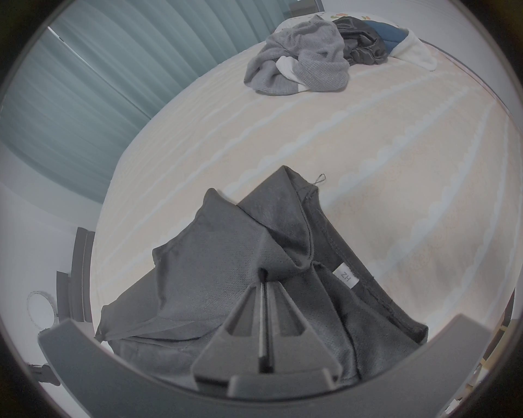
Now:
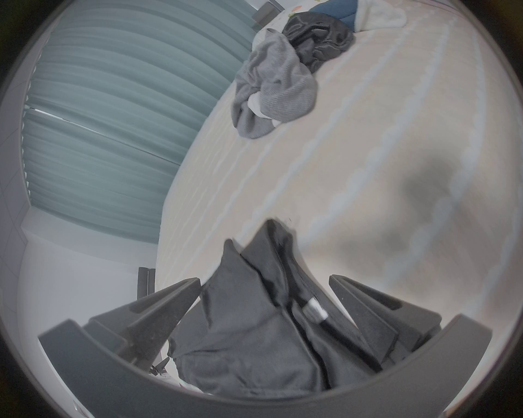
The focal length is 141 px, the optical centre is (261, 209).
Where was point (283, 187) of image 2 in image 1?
[307, 141]
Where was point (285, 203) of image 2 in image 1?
[308, 155]
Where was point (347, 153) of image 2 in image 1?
[377, 131]
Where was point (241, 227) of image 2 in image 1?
[239, 176]
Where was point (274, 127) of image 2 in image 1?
[298, 92]
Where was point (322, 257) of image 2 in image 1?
[353, 214]
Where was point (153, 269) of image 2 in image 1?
[92, 232]
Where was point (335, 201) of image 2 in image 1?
[367, 165]
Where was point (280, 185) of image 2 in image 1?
[302, 138]
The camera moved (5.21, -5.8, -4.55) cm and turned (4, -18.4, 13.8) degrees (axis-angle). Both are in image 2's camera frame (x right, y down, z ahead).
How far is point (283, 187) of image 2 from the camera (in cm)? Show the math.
Same point in image 1: (307, 141)
Lens distortion: too large to triangulate
Depth ≈ 18.3 cm
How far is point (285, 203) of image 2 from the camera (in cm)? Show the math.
Same point in image 1: (308, 155)
Lens distortion: small
Corrected for the turn = (308, 155) rotated by (-4, 18.4, -13.8) degrees = (347, 142)
Parallax in x = 347 - 285 = 62 px
Pixels from centre = 347 - 261 = 86 px
Depth = (focal length * move right - pixels from centre * move ahead) / parallax = (141 * 5.21 - 86 * (-4.55)) / 62 = (734.61 - (-391.3)) / 62 = 1125.91 / 62 = 18.2 cm
